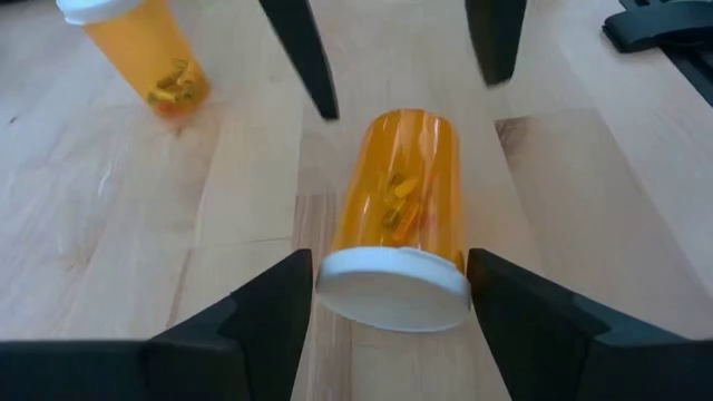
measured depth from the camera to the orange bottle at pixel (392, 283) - 93 millimeters.
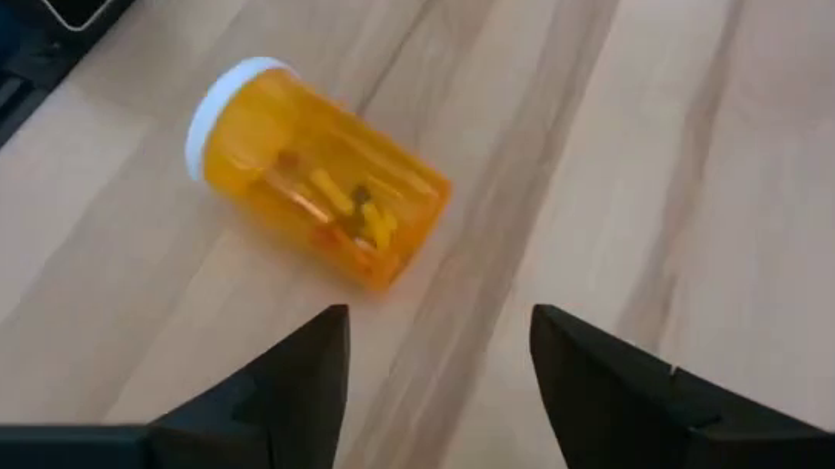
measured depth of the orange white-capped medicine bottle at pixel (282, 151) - 142 millimeters.
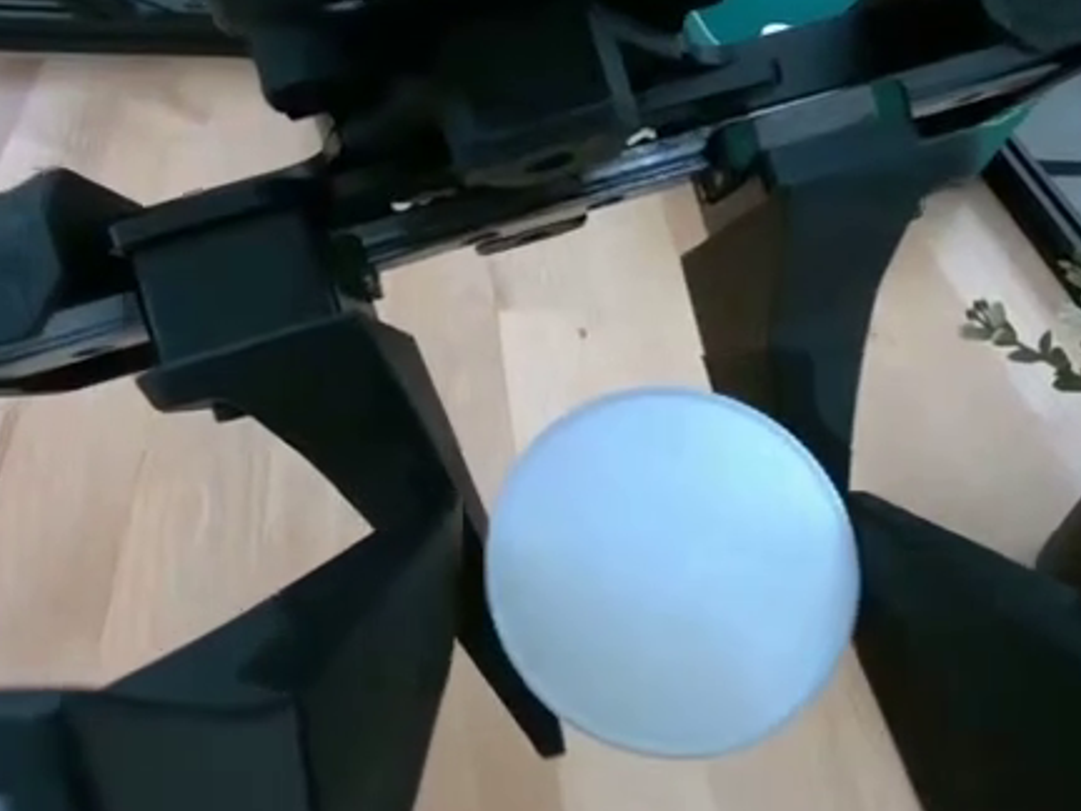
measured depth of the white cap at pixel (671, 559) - 98 millimeters.
